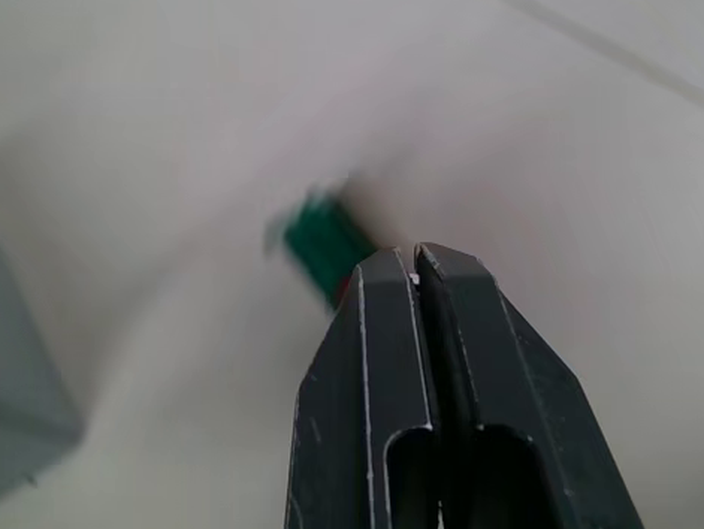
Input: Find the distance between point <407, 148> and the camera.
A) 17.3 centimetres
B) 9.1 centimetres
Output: A) 17.3 centimetres
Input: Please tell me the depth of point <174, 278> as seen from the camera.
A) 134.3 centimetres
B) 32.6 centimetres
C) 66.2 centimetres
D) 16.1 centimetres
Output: D) 16.1 centimetres
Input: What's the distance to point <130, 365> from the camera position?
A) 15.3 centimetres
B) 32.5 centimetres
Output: A) 15.3 centimetres
